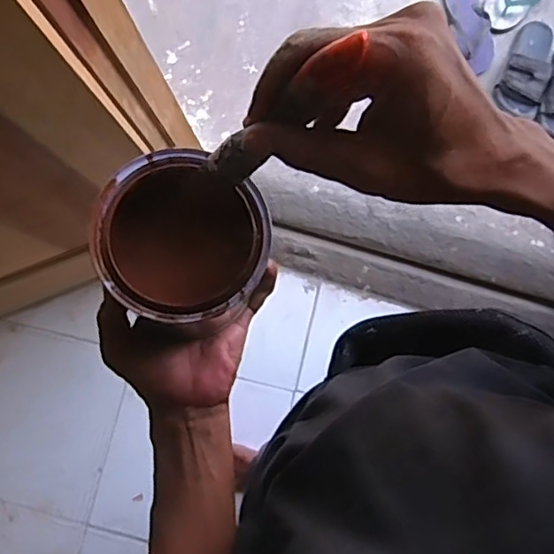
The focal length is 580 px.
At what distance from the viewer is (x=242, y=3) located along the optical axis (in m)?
1.388

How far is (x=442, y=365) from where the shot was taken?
0.466m

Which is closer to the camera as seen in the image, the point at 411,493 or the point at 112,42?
the point at 411,493

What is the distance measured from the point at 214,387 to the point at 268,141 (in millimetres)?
224

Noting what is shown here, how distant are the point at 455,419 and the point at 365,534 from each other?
0.099m

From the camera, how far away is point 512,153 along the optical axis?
0.266m

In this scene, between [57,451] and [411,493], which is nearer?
[411,493]

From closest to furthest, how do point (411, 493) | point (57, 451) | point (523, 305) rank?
point (411, 493), point (523, 305), point (57, 451)

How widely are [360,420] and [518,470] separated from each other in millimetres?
110

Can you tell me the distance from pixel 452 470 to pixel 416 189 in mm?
168

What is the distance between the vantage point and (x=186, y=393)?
17.04 inches

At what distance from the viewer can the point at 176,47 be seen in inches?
55.06

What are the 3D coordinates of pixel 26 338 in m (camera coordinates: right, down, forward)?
(-0.624, 0.146, 1.463)

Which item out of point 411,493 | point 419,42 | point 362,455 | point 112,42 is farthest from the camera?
point 112,42

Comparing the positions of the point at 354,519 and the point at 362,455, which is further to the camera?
the point at 362,455

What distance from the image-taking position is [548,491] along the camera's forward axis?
0.921 ft

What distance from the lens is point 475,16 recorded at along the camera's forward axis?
4.349ft

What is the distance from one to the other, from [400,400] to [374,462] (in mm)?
55

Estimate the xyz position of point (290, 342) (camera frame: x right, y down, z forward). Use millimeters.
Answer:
(33, 149, 1381)

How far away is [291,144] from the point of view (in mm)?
270

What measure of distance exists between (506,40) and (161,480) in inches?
50.31

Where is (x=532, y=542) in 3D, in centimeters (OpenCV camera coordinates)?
(11.1, 11.4, 26.1)

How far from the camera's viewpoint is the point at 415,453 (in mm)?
359
